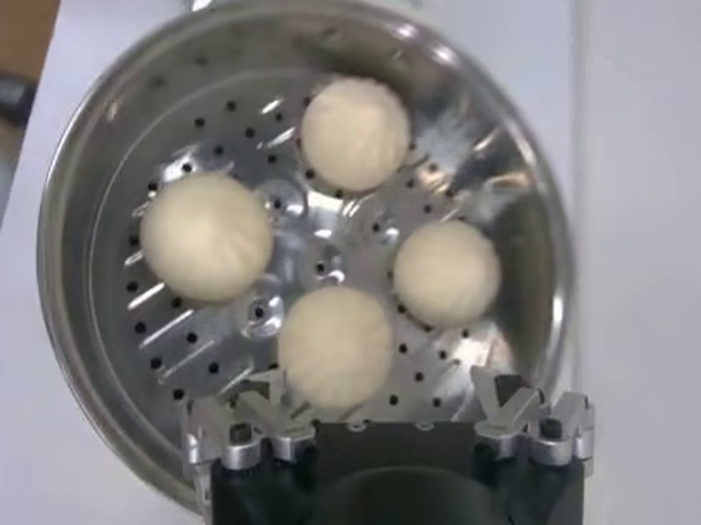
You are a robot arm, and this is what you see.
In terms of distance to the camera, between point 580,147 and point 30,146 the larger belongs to point 580,147.
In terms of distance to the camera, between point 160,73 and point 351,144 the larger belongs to point 351,144.
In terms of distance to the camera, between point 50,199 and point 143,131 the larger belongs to point 143,131.
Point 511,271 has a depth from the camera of 32.1 centimeters.
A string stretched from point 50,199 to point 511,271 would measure 27.3 centimeters.
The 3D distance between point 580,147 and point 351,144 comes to 42.6 centimeters.
